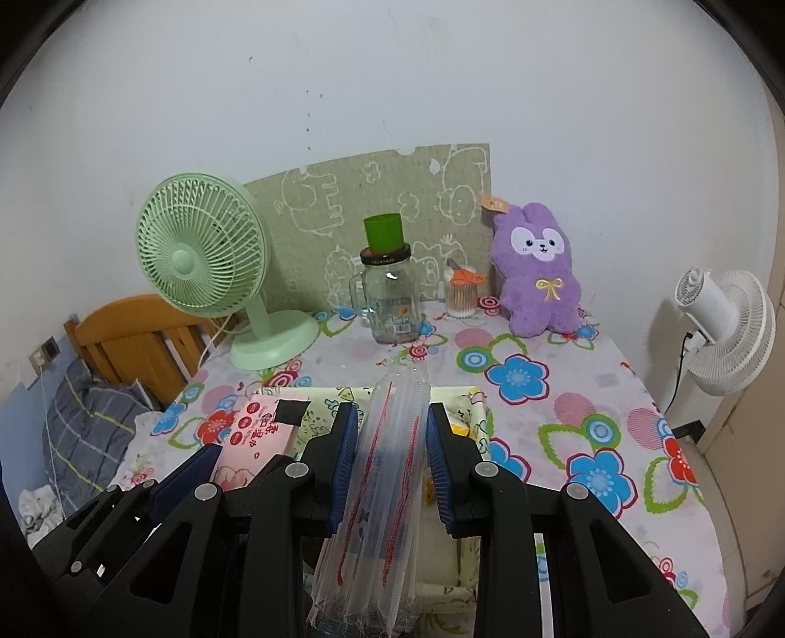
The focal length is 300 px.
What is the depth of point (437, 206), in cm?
47.8
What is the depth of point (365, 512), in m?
0.087
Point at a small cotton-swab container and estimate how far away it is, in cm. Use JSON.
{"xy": [461, 295], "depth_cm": 47.2}
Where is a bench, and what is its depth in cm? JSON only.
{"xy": [614, 388], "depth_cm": 29.8}
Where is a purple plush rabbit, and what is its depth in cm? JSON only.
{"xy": [537, 275], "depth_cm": 39.5}
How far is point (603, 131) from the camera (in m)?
0.350
